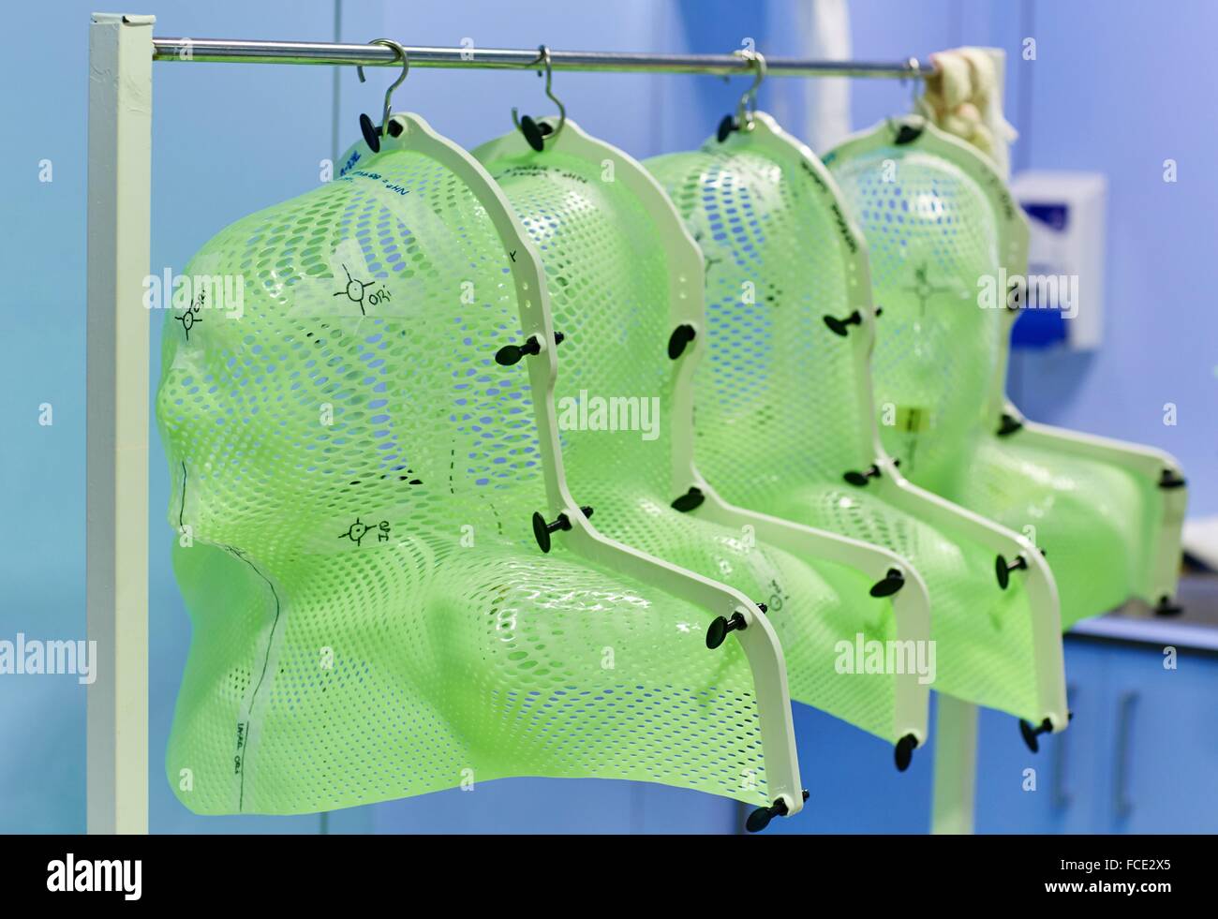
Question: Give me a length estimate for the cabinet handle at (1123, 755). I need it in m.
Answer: It's 0.126 m long.

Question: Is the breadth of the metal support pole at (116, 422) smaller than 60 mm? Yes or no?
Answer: yes

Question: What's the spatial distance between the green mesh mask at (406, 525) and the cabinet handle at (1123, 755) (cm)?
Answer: Roughly 109.3 cm.

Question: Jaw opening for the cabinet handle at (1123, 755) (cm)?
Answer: Somewhere near 1.2 cm.

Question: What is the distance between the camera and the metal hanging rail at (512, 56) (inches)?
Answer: Approximately 65.7 in.

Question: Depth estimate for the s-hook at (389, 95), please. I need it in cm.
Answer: 160.7 cm, roughly.

